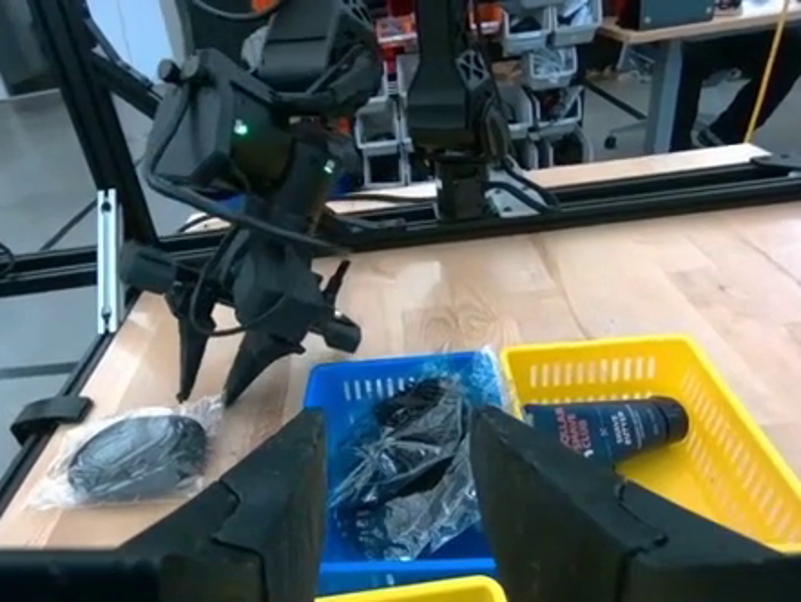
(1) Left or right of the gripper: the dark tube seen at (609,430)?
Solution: Right, I think.
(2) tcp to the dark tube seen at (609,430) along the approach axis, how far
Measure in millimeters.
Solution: 188mm or so.
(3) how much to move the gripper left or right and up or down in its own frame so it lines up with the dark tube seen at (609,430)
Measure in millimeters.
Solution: The gripper should go 139mm right and 112mm down.
